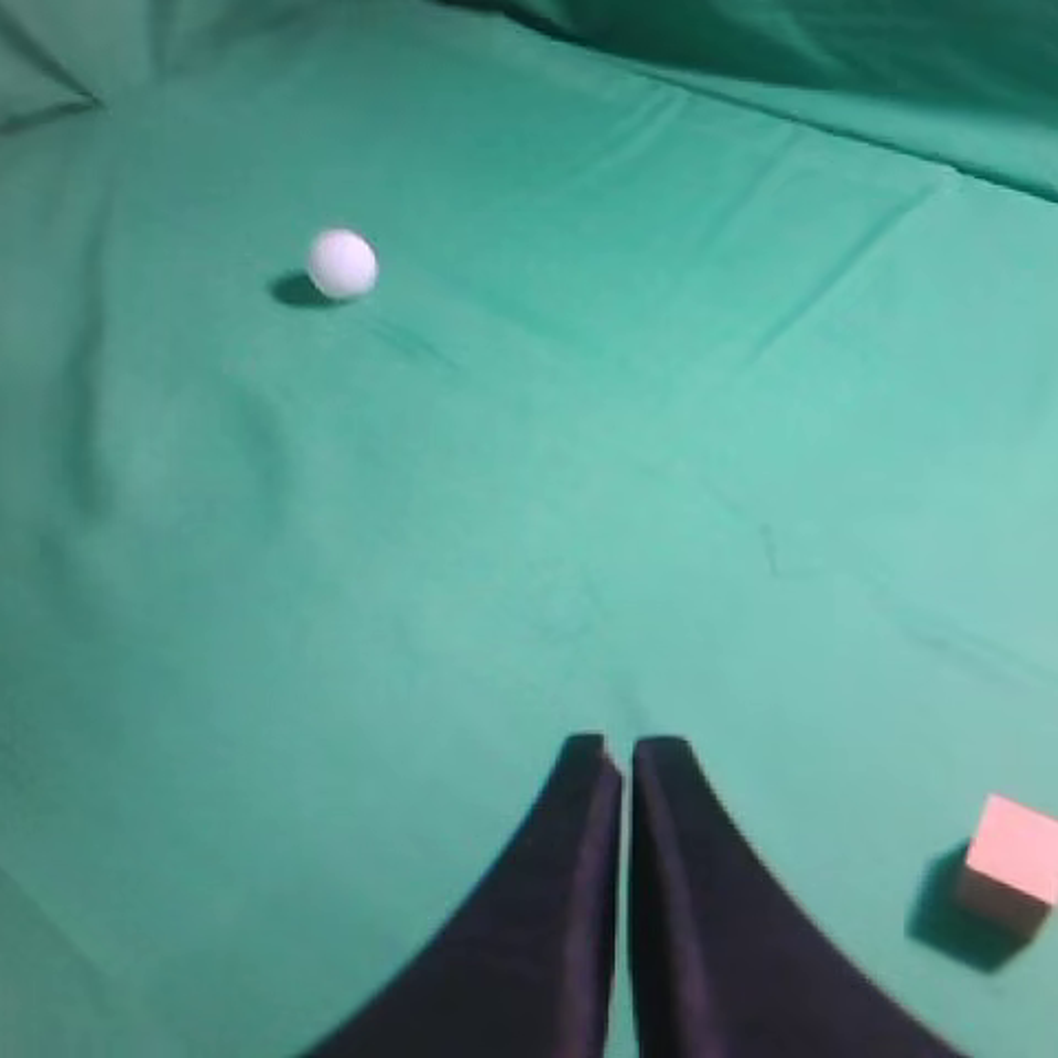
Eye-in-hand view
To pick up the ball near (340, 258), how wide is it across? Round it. 4 cm
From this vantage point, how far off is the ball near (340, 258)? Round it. 66 cm
